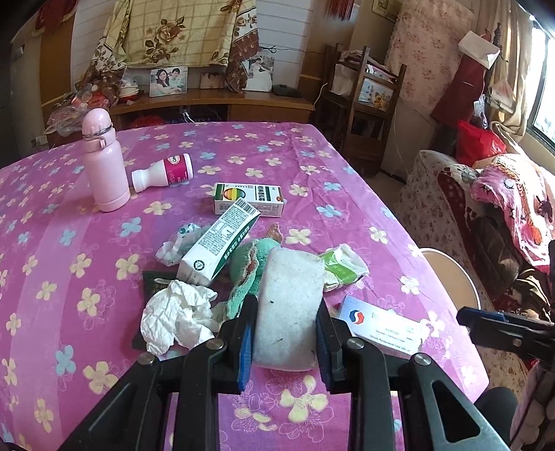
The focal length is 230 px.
Operator: Is it the case that the green-and-white wrapper at (342,267) lies farther from the camera than the white-and-green carton at (218,246)? Write 1 for yes and 0 for no.
Robot: 1
Operator: Which of the white-and-blue box at (381,329) or the pink flask at (104,163) is the shorter distance from the camera?
Robot: The white-and-blue box
Operator: Say whether the white sponge block at (289,304) sits closer to the lens than the crumpled white tissue at (176,316) does. Write 1 for yes and 0 for no.
Robot: 1
Operator: how far away is the small bottle at (163,174) from the camera in this shot
Robot: Approx. 344 mm
Operator: Distance from camera to the green cloth at (244,270): does it exceed 430 mm? Write 1 for yes and 0 for no.
Robot: 0
Operator: hey which is further back, the surface at (285,180) or the surface at (258,287)
Robot: The surface at (285,180)
Operator: Estimate depth: the surface at (203,109).
Robot: Approx. 1293 mm
